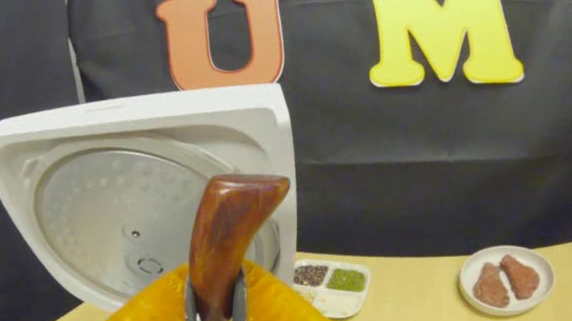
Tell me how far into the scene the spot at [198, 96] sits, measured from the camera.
0.165 m.

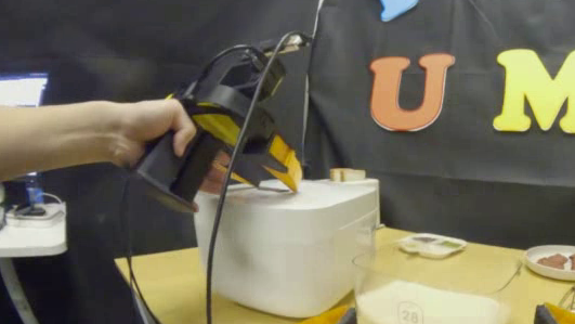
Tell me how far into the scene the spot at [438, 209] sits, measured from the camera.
1.003 m.

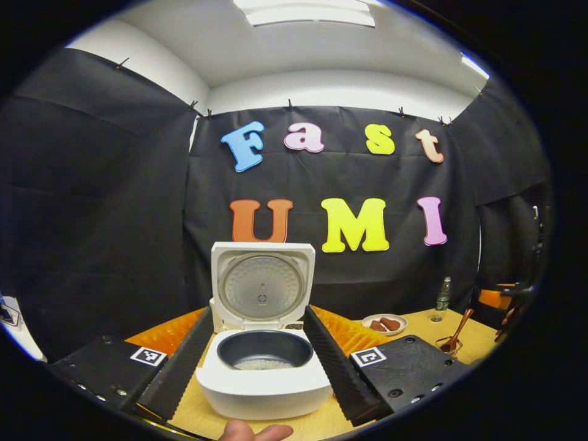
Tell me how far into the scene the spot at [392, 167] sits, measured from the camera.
0.931 m.

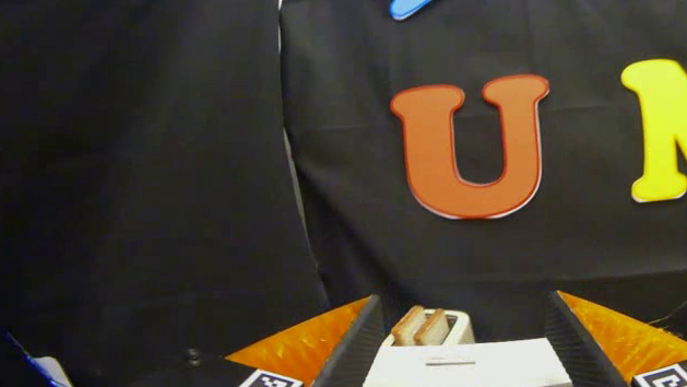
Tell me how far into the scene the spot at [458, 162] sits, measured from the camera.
0.629 m.

